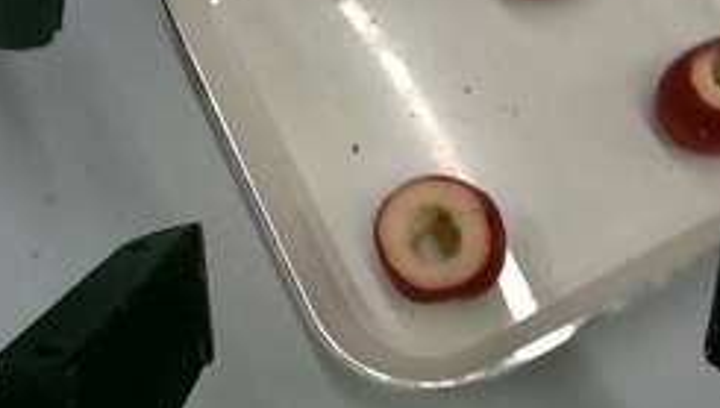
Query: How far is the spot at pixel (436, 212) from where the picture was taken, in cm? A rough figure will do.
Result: 15 centimeters
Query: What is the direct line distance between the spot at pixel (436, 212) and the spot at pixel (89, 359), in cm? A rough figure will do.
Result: 9 centimeters
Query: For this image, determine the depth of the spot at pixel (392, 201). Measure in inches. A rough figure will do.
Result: 6 inches
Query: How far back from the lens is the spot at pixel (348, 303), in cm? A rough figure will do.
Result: 16 centimeters
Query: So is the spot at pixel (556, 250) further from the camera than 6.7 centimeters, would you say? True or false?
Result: true
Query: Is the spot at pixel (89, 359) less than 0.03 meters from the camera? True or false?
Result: false
